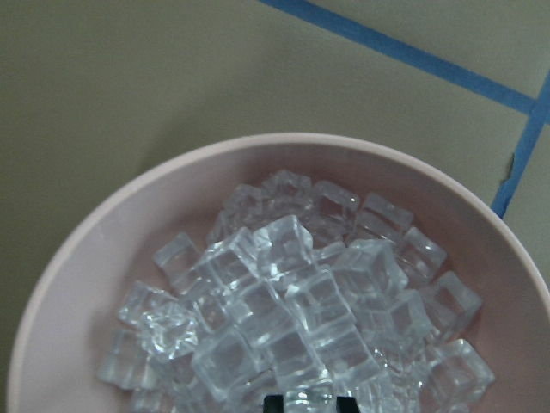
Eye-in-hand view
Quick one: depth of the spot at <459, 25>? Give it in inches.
9.0in
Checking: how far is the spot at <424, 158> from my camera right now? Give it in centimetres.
23.3cm
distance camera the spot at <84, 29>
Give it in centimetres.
22.1cm
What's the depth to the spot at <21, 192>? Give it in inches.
8.9in
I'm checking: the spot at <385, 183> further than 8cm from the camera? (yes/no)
Yes
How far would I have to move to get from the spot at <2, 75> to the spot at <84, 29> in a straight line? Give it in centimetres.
5.3cm
